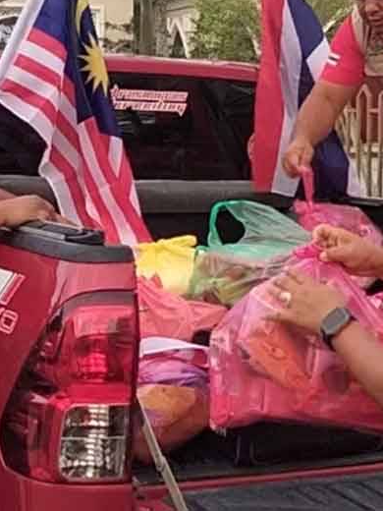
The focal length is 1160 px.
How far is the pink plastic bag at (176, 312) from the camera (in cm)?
335.0
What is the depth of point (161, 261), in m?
3.766
